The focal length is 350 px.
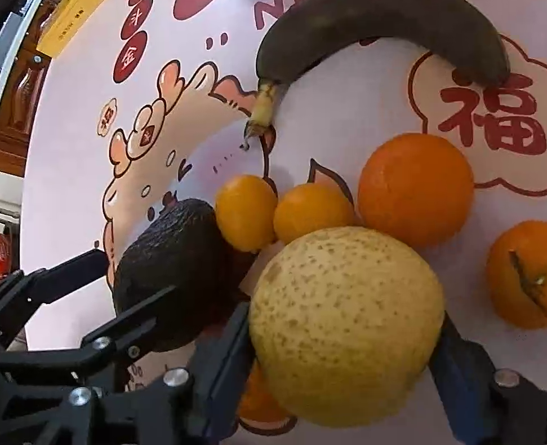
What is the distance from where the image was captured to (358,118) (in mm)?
161

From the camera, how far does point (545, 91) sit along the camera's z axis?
112mm

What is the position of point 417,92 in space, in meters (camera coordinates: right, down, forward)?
(0.067, -0.063, 0.146)

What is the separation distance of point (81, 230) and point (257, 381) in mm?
248

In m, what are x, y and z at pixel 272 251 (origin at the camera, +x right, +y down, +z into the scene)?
(-0.001, 0.015, 0.175)

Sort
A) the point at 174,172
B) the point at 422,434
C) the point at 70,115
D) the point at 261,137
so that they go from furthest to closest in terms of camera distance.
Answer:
the point at 70,115
the point at 174,172
the point at 261,137
the point at 422,434

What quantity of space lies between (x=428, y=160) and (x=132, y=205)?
21.6 centimetres

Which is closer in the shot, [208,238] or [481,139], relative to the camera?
[481,139]

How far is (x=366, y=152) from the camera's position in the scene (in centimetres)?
15.6

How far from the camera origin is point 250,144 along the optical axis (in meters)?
0.195

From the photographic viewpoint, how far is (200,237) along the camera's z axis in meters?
0.164

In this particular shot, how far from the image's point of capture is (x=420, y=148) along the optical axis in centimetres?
11.0

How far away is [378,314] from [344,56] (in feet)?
0.485

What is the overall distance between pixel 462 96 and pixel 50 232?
1.360ft

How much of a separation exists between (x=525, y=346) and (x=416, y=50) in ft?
0.496

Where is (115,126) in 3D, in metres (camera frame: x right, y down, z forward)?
(-0.149, -0.086, 0.287)

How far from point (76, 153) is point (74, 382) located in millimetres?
304

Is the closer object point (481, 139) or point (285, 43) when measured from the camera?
point (481, 139)

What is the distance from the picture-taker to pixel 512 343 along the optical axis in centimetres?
10.9

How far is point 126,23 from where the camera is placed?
337 millimetres

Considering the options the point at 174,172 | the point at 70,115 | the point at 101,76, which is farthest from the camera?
the point at 70,115

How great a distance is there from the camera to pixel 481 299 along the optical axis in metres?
0.119
